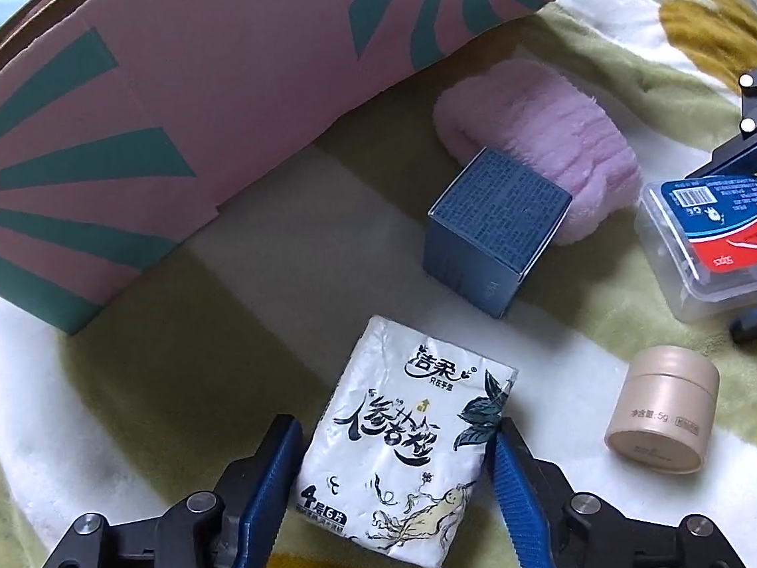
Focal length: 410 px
Assess: is the white printed tissue packet narrow enough for a finger spread of 30mm?
A. No
B. Yes
Answer:
A.
Is the cardboard box at column 499, row 213 narrow enough to be grasped by fingers that can open only to 20mm?
A. Yes
B. No
Answer:
B.
Does the cardboard box at column 499, row 213 have to move left or right to be centred horizontally in the picture?
A. right
B. left
Answer:
B.
what move in the camera's directions, left/right, up/down and forward/back, gets the cardboard box at column 499, row 213 to where the white printed tissue packet at column 392, row 465 is?
A. 32mm right / 69mm up / 16mm back
B. 32mm right / 69mm down / 16mm back
C. 32mm left / 69mm up / 16mm back
D. 32mm left / 69mm down / 16mm back
Answer:
D.
